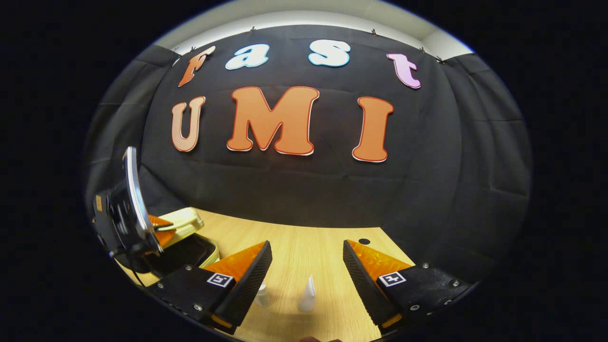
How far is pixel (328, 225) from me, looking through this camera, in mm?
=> Its depth is about 696 mm.
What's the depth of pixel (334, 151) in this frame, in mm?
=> It's 570 mm away.
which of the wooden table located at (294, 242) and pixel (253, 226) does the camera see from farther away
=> That's pixel (253, 226).
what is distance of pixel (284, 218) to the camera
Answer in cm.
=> Around 69.4 cm.
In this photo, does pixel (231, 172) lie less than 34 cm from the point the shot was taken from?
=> no
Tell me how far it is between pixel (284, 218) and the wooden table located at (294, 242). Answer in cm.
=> Estimated: 15.7 cm.
